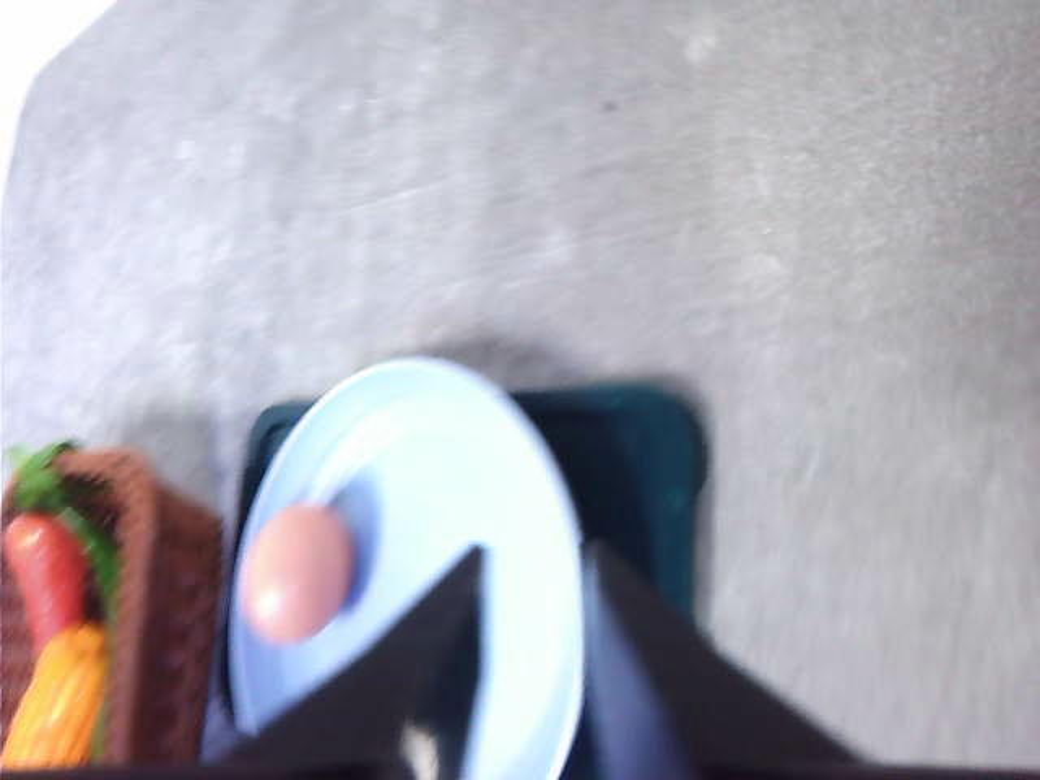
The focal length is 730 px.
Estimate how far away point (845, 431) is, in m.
0.22
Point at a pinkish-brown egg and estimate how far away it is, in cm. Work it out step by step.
Position in the image: (298, 576)
Edge pixels: (298, 504), (298, 641)
Size in pixels = 641 − 504 = 137 px
Real size ≈ 5.8 cm
Distance = focal length × real size / size in pixels = 730 × 5.8 / 137 = 30.9 cm
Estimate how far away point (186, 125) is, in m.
0.54
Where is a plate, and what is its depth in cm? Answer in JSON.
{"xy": [416, 447], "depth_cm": 31.8}
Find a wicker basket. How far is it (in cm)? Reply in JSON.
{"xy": [168, 537], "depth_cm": 37.4}
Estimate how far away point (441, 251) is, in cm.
34.3
